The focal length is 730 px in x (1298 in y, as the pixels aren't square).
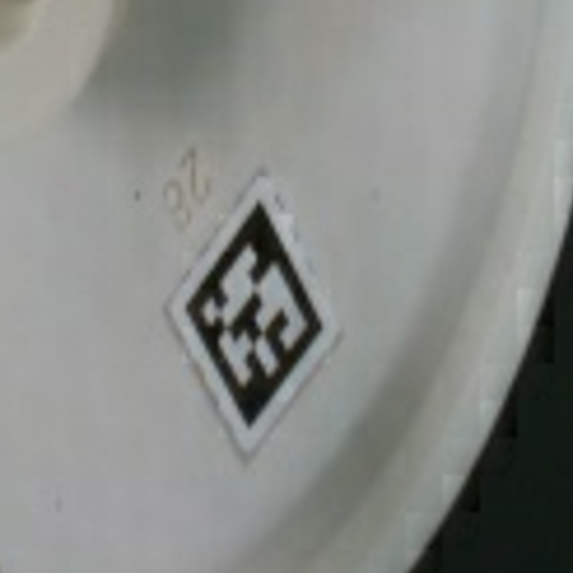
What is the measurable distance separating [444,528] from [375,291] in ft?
0.128

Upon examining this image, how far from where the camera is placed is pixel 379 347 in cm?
13.8

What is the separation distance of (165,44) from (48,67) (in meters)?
0.031

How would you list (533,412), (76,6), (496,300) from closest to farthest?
1. (76,6)
2. (496,300)
3. (533,412)

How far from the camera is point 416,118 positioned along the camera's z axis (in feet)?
0.435

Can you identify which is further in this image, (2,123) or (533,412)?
(533,412)

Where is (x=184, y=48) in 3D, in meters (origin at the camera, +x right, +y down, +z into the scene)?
(-0.019, -0.024, 0.132)

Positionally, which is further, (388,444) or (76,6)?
(388,444)

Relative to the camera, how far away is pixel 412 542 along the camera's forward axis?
135 millimetres

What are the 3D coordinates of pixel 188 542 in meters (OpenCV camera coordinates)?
(-0.020, 0.029, 0.147)

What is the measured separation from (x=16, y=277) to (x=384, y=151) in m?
0.071

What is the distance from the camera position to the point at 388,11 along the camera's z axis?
0.130m

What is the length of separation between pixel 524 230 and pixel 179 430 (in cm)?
6.7

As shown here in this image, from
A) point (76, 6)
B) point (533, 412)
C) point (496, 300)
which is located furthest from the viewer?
point (533, 412)

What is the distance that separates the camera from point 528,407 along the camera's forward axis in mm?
153

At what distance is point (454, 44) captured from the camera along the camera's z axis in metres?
0.130

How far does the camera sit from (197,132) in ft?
0.442

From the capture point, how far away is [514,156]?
131 millimetres

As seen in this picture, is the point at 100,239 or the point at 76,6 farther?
the point at 100,239

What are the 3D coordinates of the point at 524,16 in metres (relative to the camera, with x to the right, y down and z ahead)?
(0.041, -0.026, 0.128)

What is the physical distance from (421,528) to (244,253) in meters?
0.043

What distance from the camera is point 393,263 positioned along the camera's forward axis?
5.38 inches
